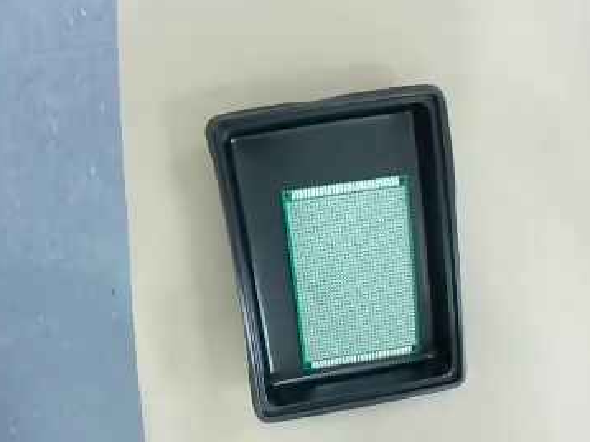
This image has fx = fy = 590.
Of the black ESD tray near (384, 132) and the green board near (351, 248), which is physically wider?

black ESD tray

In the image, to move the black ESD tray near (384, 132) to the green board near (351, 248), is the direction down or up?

down

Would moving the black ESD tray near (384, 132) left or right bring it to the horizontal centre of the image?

left

